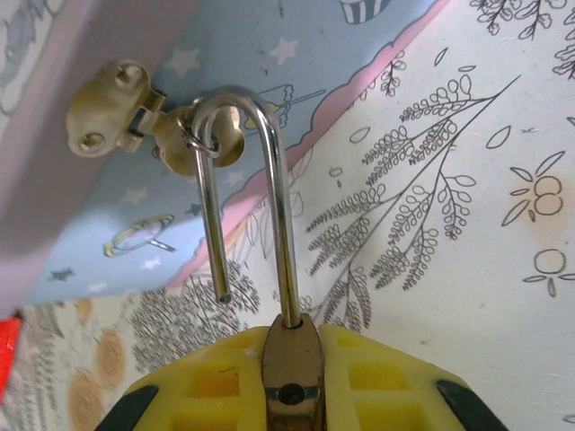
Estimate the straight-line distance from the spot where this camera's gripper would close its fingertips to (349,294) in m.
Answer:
0.02

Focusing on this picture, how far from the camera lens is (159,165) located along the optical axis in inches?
3.30

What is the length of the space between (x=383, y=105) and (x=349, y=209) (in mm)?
32

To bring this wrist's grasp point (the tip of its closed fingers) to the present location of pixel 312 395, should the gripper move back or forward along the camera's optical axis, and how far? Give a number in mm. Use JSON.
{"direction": "back", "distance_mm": 25}

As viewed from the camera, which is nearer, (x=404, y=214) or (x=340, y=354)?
(x=340, y=354)

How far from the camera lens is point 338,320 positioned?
0.349 feet

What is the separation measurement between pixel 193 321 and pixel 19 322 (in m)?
0.19

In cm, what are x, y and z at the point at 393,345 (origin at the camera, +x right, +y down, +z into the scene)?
(2.8, 3.6, 9.6)

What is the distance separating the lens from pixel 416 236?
3.70 inches

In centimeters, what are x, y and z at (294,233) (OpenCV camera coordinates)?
(0.1, 0.6, 11.7)

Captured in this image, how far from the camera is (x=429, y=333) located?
0.09 metres

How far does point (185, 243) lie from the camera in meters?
0.12

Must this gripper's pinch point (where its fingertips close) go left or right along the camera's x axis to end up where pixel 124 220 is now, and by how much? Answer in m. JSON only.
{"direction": "left", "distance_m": 0.047}

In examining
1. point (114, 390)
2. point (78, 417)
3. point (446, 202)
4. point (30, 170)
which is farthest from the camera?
point (78, 417)

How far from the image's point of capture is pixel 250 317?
0.415 feet

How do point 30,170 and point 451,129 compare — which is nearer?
point 30,170

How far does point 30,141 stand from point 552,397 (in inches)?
4.57

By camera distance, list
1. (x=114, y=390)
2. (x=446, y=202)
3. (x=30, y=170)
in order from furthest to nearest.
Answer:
(x=114, y=390) → (x=446, y=202) → (x=30, y=170)

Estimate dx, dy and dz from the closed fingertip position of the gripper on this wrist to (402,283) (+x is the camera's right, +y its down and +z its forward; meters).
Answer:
(0.029, -0.016, 0.002)

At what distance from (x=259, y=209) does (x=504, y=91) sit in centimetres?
8.1

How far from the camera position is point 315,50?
83mm

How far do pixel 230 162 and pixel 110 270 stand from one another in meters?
0.06

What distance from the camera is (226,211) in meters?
0.12

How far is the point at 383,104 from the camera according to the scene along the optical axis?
10.1 cm

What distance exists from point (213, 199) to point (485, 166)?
67mm

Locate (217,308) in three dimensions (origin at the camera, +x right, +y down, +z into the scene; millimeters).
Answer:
(-28, 36, 136)

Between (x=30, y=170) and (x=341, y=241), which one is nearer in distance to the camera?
(x=30, y=170)
